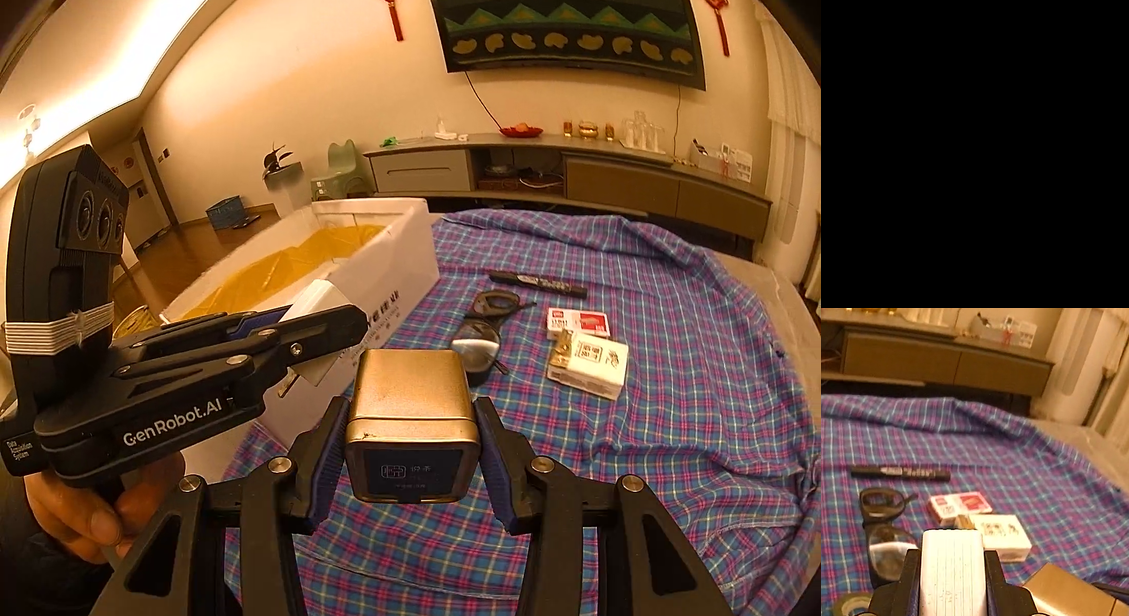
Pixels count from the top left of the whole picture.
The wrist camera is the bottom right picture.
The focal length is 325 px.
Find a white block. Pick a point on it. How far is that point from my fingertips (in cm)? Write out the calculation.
Where the fingertips would meet: at (948, 560), depth ≈ 13.1 cm
White block: at (952, 590), depth ≈ 9.5 cm
Forward = object depth − fingertip depth = 9.5 − 13.1 = -3.6 cm
Right of the fingertips ≈ 0.1 cm
Down from the fingertips ≈ 0.0 cm
Total distance = √(forward² + right² + down²) = √((-3.6)² + 0.1² + 0.0²) = 3.6 cm
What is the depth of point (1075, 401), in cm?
187.1
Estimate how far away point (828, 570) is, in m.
0.281
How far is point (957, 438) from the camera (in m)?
0.556
